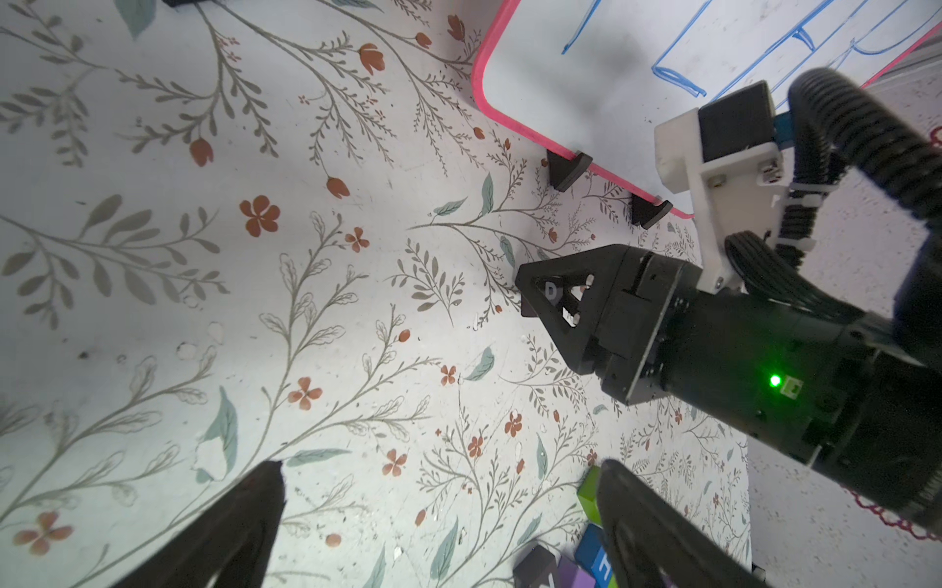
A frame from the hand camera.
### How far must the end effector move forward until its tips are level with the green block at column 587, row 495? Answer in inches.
around 4.2 in

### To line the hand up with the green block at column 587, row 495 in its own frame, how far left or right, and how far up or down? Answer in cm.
10.8 cm right and 17.3 cm down

